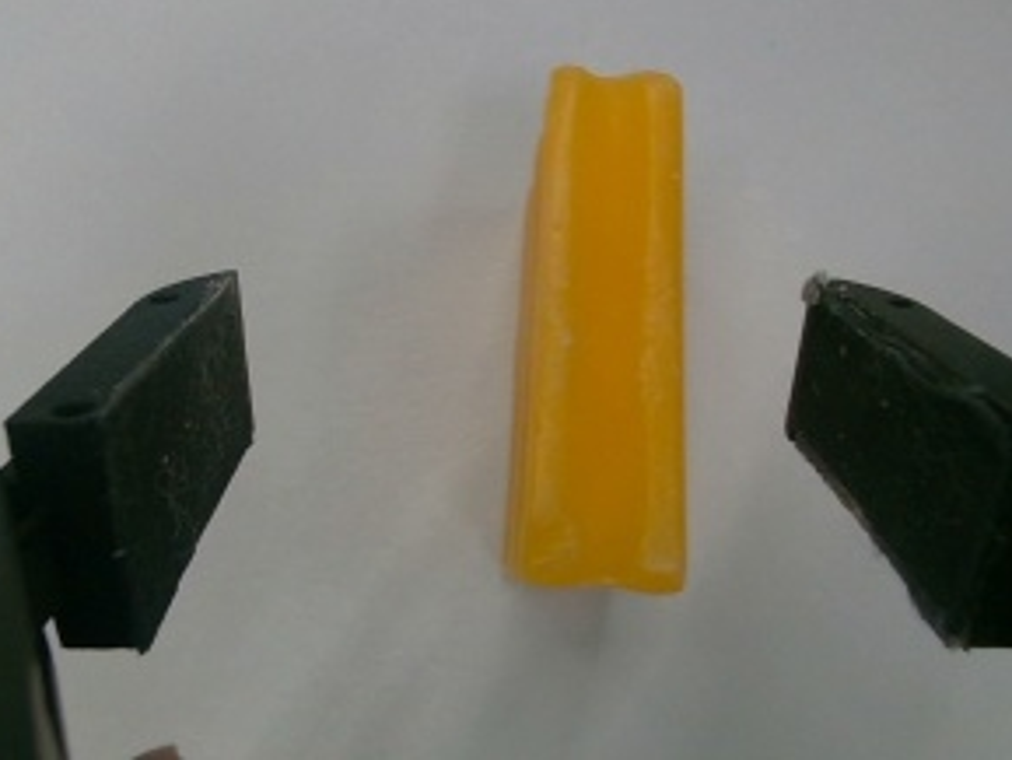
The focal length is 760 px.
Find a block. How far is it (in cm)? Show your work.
Location: (604, 330)
Edge pixels: (595, 75), (595, 586)
Size in pixels = 586 - 75 = 511 px
Physical size ≈ 10.9 cm
Depth = focal length × physical size / size in pixels = 760 × 10.9 / 511 = 16.2 cm
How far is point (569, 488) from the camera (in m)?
0.14
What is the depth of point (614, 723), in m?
0.19
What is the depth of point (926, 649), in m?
0.20
